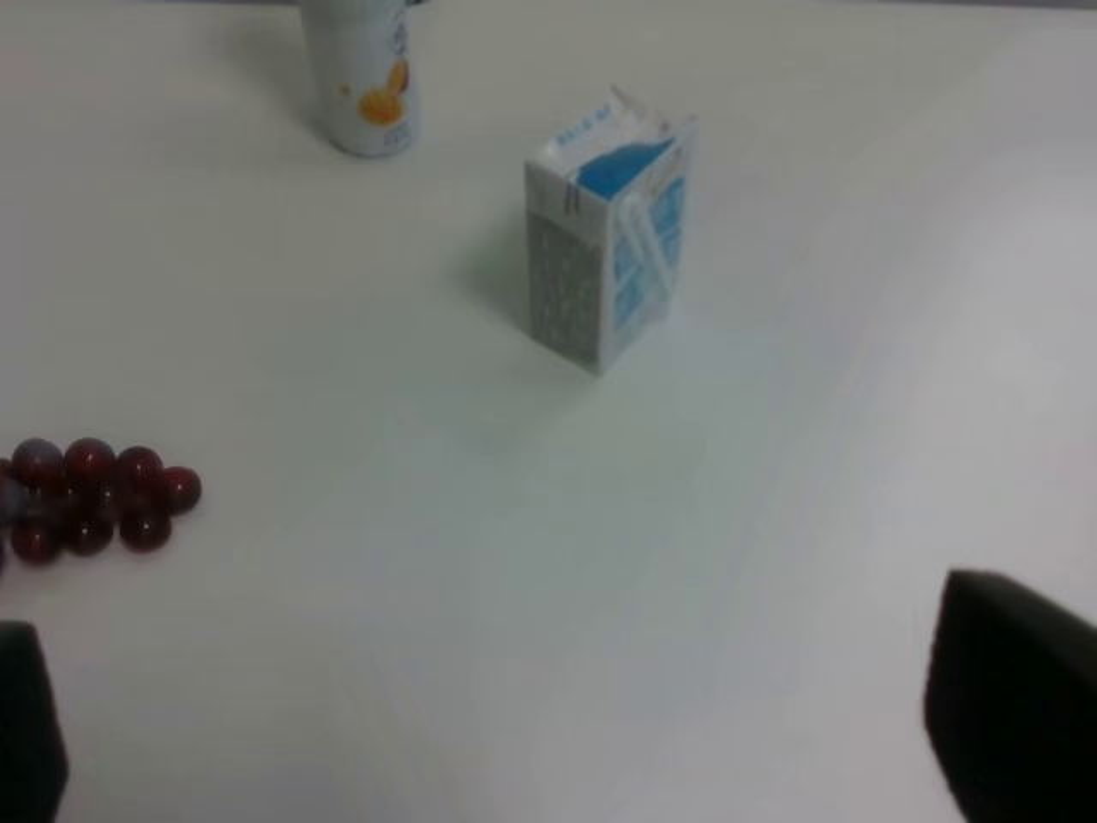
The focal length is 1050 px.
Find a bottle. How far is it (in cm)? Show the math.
Pixel: (355, 38)
Edge pixels: (316, 81), (411, 68)
Size in the image = sqrt((411 - 316)**2 + (81 - 68)**2) = 96 px
True size ~ 4.6 cm
Distance from the camera = focal length * true size / size in the image = 1050 * 4.6 / 96 = 50.3 cm
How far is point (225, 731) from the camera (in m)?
0.368
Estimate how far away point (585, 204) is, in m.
0.380
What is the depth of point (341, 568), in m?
0.404
